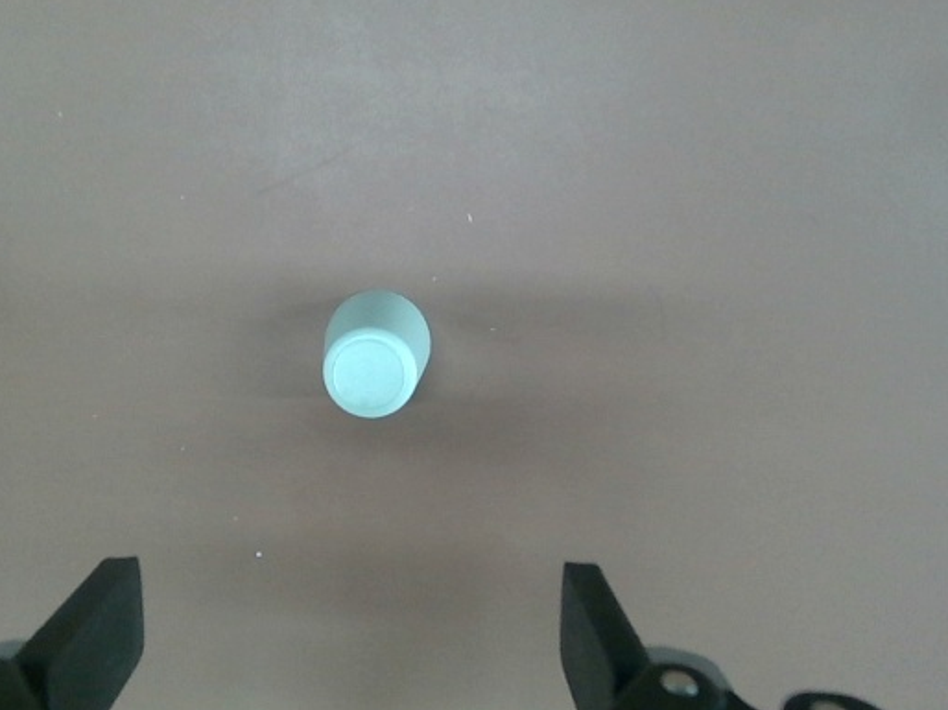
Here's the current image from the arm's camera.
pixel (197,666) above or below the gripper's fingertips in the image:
below
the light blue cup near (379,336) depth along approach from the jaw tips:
26.0 cm
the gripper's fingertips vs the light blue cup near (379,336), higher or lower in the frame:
lower
